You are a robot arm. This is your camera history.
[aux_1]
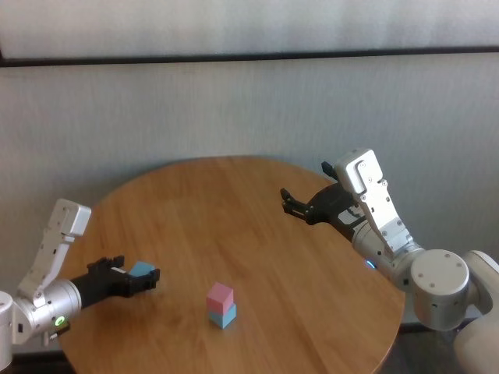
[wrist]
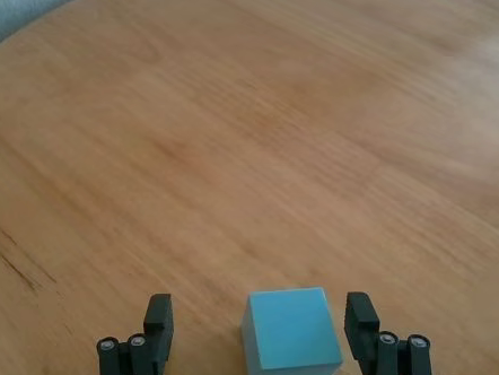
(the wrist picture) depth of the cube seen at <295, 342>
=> Approximately 160 millimetres
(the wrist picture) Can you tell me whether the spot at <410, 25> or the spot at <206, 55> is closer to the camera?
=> The spot at <206, 55>
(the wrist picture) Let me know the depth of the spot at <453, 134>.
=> Approximately 301 millimetres
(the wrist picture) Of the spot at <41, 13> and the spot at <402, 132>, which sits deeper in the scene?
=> The spot at <41, 13>
